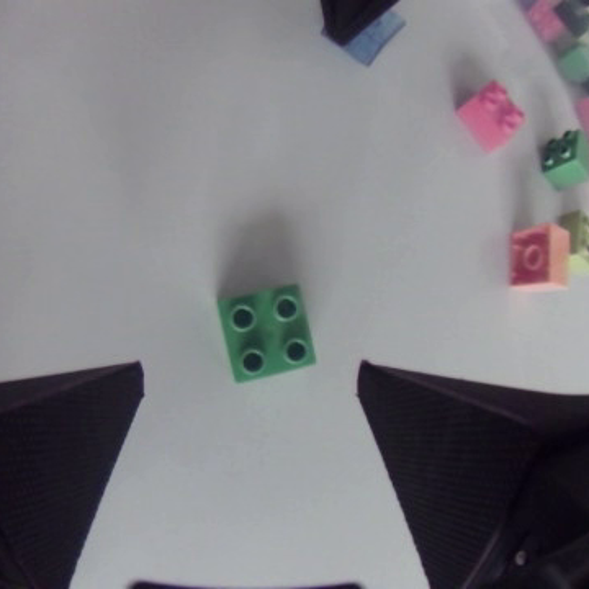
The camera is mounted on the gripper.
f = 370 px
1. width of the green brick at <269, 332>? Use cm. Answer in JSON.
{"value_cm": 3.1}
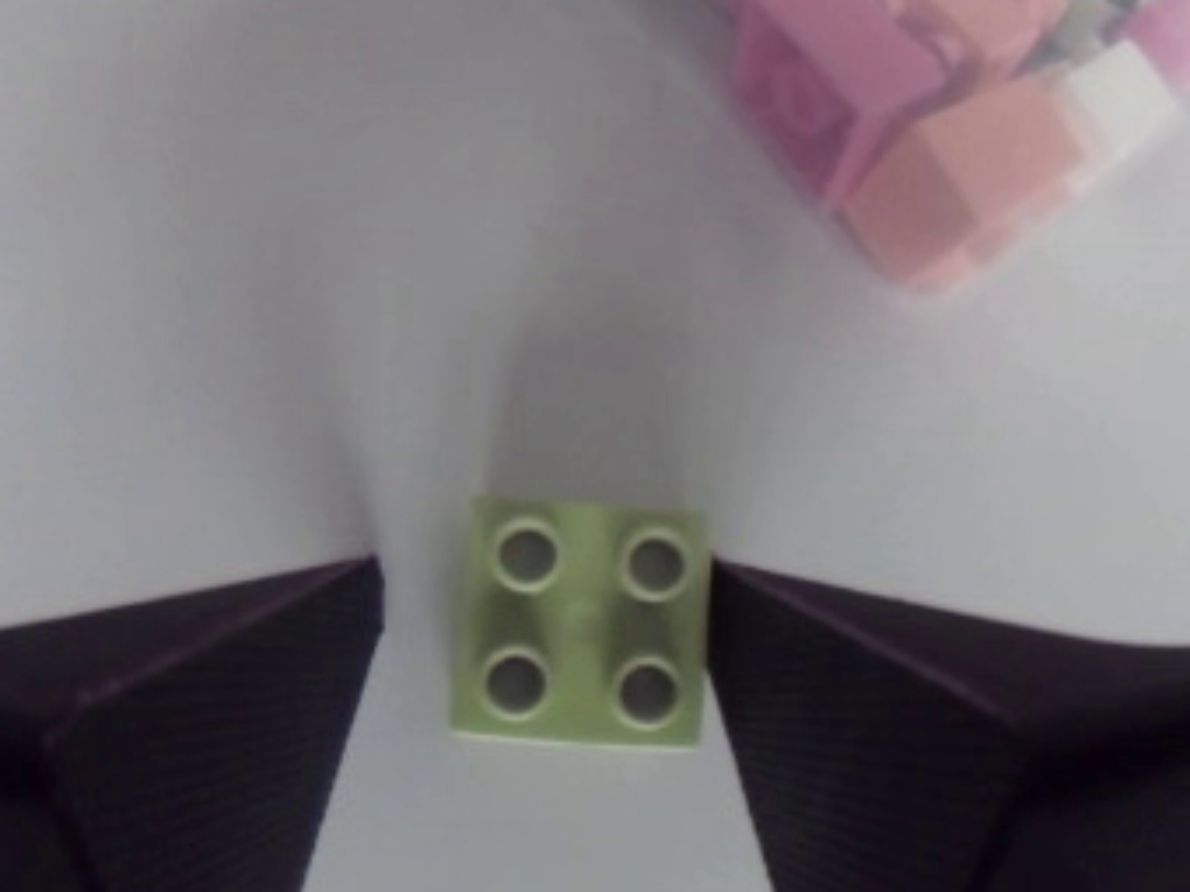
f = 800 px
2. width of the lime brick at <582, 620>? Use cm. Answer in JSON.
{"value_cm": 3.1}
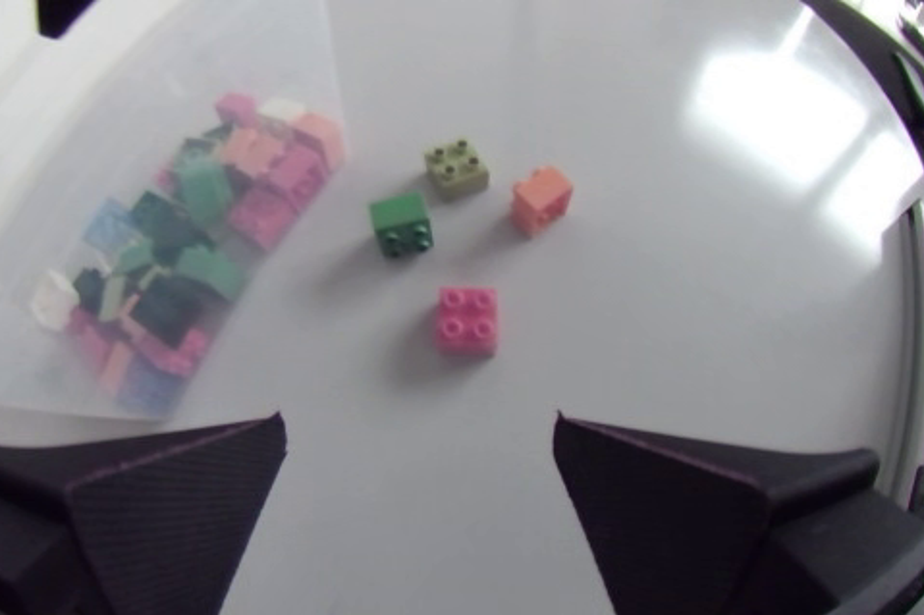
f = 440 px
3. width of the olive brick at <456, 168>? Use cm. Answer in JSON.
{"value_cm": 3.4}
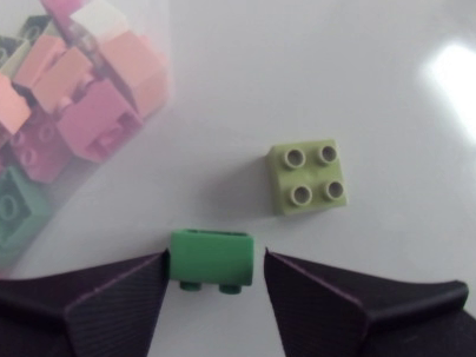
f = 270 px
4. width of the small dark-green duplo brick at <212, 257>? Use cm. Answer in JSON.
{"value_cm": 2.1}
